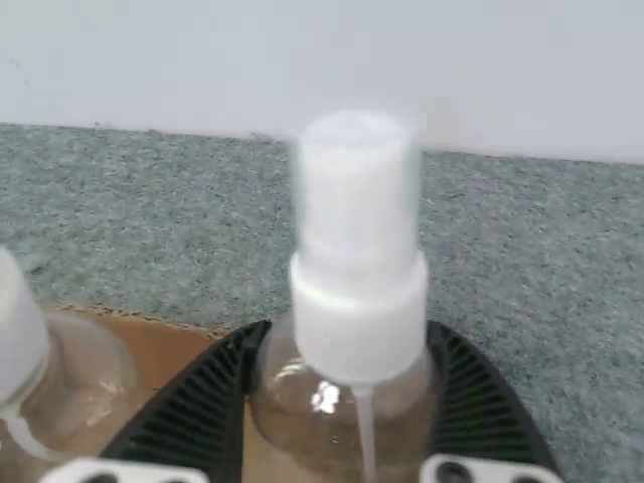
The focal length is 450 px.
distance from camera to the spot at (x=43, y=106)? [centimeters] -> I'd estimate 37.1 cm.
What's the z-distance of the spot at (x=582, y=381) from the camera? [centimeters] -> Its depth is about 25.8 cm.
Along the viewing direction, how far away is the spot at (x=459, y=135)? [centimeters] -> Depth: 38.6 cm.
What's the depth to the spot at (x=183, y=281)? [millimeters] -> Roughly 297 mm.
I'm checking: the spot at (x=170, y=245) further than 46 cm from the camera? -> nope
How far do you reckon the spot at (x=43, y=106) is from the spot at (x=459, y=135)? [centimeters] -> About 34.4 cm, straight-line.
